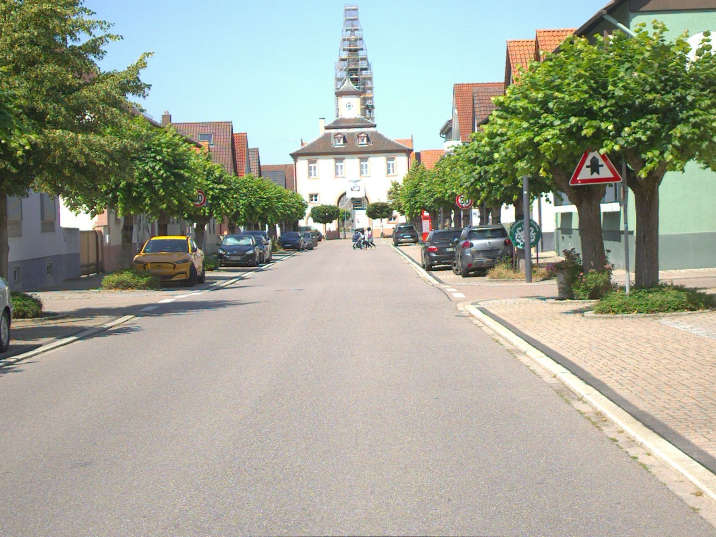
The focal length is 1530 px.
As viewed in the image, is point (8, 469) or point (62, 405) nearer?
point (8, 469)

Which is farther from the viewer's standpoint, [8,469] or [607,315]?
[607,315]

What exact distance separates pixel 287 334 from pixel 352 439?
11.4 m

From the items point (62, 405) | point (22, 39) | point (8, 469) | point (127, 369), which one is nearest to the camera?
point (8, 469)

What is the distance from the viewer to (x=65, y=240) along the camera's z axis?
5044cm

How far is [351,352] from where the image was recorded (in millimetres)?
19224

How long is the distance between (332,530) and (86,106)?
22.6m

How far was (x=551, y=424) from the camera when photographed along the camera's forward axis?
12349mm

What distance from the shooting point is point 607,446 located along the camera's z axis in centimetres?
1114

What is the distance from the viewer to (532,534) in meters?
7.89

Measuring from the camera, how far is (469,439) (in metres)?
11.4

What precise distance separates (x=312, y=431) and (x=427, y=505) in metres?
3.21

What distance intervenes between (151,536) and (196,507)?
2.81 feet

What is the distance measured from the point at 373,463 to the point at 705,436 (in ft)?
8.86

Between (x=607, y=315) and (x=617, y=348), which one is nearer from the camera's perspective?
(x=617, y=348)

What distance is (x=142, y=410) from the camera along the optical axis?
13.6 metres

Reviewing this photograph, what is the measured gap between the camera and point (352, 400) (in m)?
13.9

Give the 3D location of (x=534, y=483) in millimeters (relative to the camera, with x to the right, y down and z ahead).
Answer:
(1090, 1317, 9427)

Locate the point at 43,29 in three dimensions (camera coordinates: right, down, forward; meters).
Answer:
(-5.99, -4.52, 29.25)

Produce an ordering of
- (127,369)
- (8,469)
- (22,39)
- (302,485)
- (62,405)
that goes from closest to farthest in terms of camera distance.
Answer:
(302,485) < (8,469) < (62,405) < (127,369) < (22,39)

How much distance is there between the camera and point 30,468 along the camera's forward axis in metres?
10.4

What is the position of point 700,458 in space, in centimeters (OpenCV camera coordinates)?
(232, 128, 1037)

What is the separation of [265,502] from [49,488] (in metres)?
1.58
